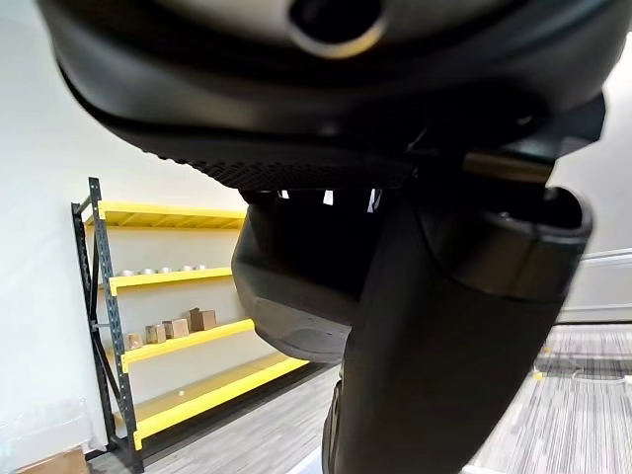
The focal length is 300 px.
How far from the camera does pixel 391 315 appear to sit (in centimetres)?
7.1

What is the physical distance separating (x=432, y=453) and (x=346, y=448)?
27 mm

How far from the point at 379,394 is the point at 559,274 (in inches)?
1.97

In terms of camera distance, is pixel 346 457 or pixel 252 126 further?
pixel 346 457

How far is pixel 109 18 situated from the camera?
4.4 cm

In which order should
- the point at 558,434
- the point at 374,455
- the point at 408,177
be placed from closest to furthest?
the point at 408,177, the point at 374,455, the point at 558,434

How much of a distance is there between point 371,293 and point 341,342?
0.047 m

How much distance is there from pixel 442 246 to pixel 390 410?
47mm

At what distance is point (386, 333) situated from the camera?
73 mm

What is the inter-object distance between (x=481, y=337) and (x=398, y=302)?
0.019 metres

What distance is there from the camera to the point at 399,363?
7.3 cm

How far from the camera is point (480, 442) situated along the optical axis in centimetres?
8.3

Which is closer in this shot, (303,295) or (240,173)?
(240,173)

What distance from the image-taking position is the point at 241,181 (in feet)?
0.274

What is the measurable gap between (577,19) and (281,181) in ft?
0.206

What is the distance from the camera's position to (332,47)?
4.8cm

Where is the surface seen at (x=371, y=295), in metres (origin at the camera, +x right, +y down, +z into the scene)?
(0.011, 0.011, 0.079)

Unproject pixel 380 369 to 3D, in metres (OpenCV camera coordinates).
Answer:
(0.013, 0.030, 0.076)

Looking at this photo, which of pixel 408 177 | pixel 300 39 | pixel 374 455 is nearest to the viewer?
pixel 300 39

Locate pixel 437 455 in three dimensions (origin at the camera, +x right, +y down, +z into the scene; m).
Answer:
(0.030, 0.055, 0.083)

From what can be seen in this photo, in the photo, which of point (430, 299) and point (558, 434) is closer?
point (430, 299)

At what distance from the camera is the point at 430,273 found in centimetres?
6.3

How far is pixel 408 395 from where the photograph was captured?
0.250 feet
